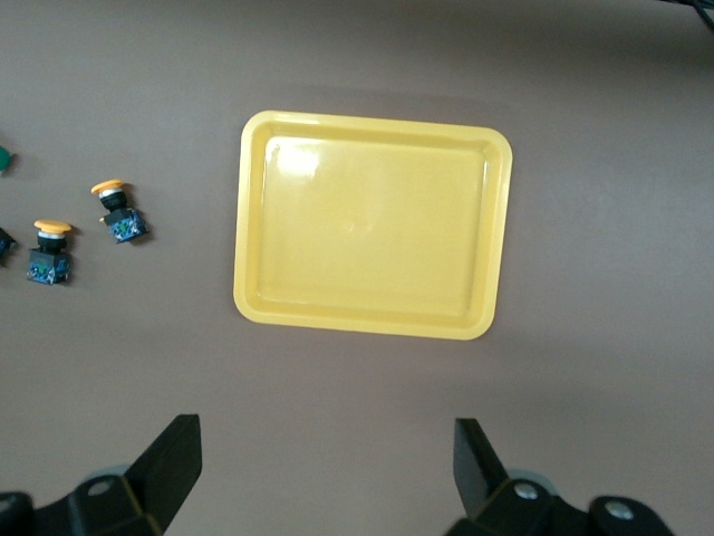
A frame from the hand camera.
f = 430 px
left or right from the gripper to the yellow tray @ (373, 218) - Right
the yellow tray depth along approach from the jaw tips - 41.4 cm
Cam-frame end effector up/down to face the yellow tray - Up
